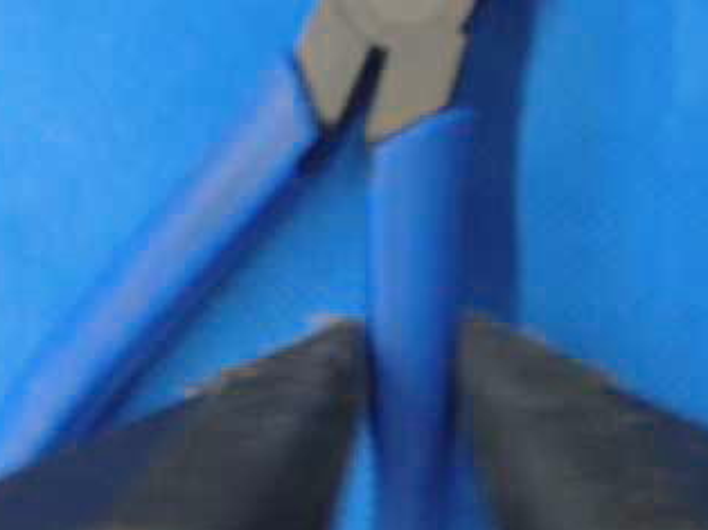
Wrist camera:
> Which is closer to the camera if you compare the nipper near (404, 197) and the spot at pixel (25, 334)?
the nipper near (404, 197)
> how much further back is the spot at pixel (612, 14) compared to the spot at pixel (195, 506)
69 mm
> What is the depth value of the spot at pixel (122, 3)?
168 mm
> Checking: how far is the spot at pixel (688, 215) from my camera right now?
165 mm
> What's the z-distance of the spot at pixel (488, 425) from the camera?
127 mm
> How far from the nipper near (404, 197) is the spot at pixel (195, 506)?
54 mm
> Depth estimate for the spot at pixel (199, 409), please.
118 mm
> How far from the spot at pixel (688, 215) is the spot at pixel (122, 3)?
68 mm
